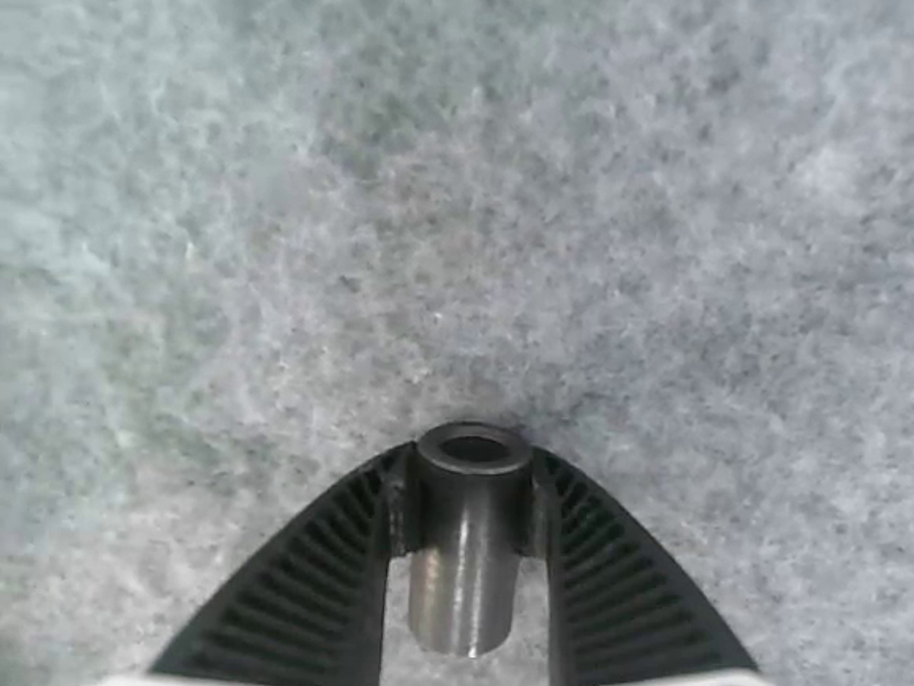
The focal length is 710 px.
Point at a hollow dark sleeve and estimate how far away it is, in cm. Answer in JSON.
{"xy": [465, 561], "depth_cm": 11.2}
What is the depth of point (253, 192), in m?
0.114
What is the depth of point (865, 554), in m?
0.125
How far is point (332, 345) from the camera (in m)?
0.121
